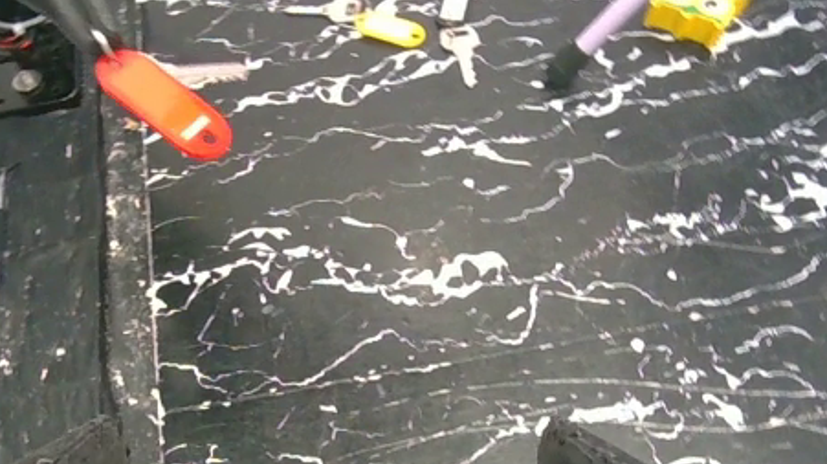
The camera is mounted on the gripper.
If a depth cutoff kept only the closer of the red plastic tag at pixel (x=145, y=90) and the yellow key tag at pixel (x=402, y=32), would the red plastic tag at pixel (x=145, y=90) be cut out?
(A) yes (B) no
B
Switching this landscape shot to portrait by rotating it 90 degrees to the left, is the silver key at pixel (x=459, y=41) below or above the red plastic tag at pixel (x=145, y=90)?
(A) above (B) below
A
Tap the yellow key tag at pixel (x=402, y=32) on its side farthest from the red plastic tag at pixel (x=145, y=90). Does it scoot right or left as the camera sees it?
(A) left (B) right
A
